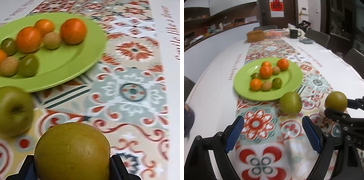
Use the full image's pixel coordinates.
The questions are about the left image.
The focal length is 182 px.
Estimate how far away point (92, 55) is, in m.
0.23
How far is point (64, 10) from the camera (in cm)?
38.7
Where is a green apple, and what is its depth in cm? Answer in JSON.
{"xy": [10, 111], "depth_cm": 15.8}
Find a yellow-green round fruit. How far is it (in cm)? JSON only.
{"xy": [73, 159], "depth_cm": 9.3}
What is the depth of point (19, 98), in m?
0.16
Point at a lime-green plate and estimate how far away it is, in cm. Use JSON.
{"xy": [70, 64], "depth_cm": 22.9}
